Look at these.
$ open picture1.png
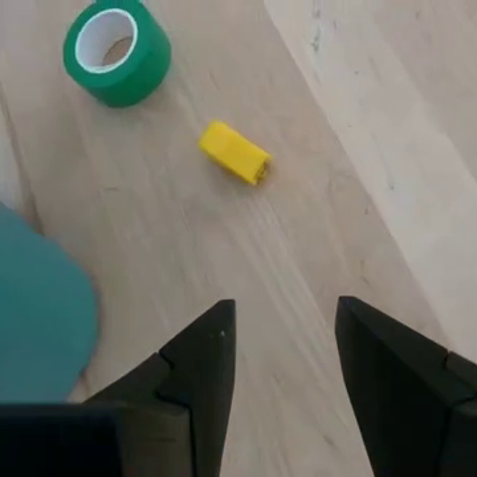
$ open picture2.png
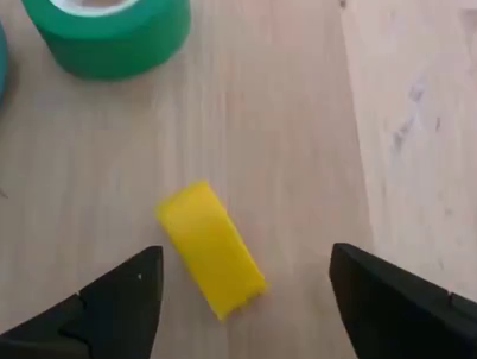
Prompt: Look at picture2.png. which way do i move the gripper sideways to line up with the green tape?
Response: left

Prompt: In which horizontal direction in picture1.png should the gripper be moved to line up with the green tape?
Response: left

